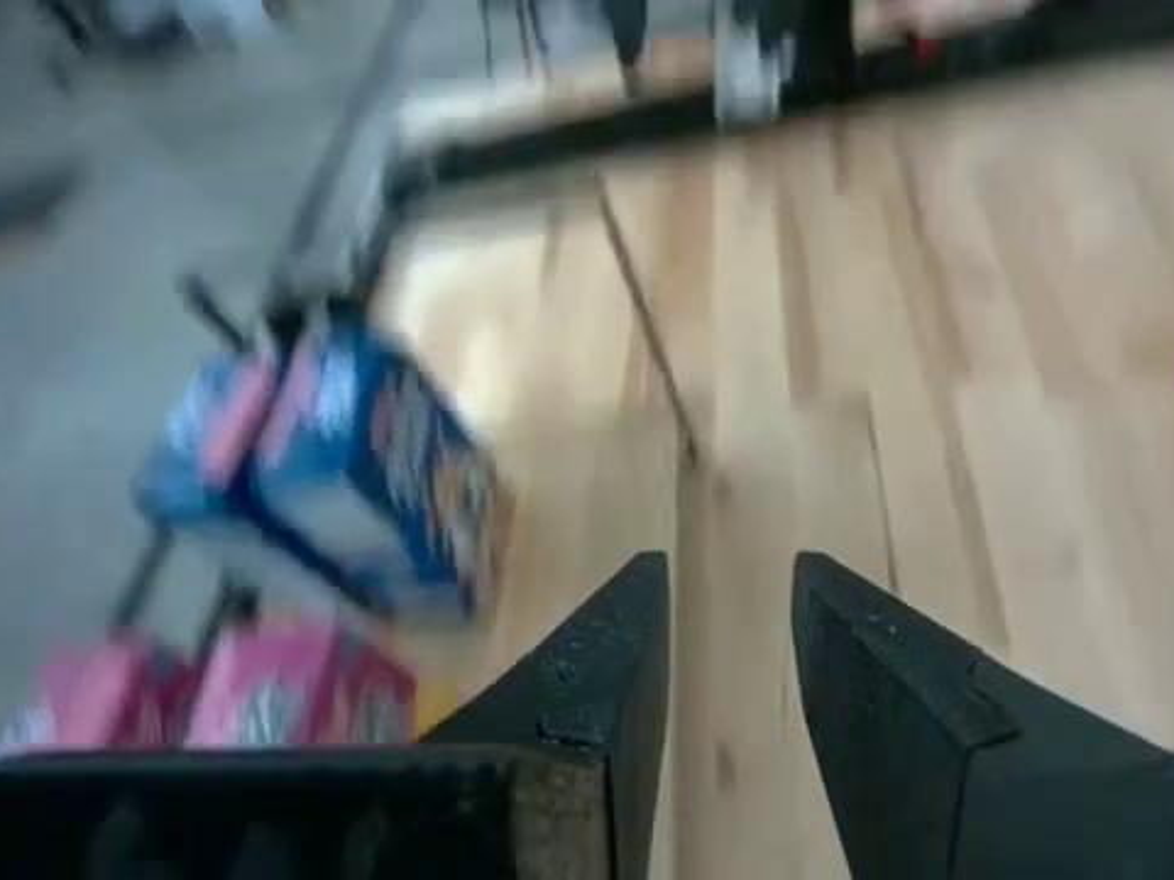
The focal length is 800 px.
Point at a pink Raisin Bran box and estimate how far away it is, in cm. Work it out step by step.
Pixel: (302, 688)
Edge pixels: (201, 683), (414, 683)
Apparent size = 414 - 201 = 213 px
True size ~ 6.3 cm
Distance from the camera = focal length * true size / apparent size = 800 * 6.3 / 213 = 23.7 cm
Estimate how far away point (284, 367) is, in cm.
32.2
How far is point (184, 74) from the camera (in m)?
3.533
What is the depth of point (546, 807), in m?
0.041
